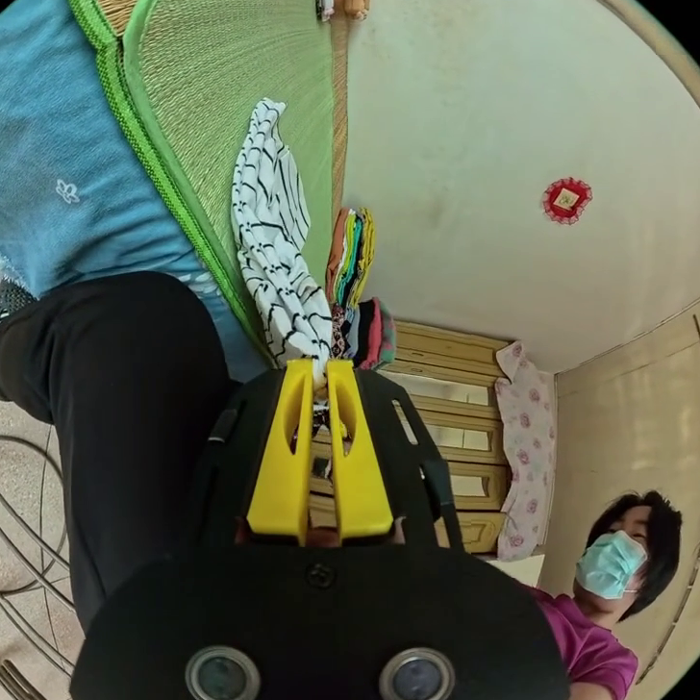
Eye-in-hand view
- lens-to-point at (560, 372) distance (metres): 2.680
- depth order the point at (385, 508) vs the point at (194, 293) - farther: point at (194, 293)
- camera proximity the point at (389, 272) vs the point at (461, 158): point at (461, 158)
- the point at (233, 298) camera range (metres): 0.243
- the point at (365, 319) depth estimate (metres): 1.623
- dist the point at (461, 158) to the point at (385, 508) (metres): 1.222
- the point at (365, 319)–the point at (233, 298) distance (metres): 1.402
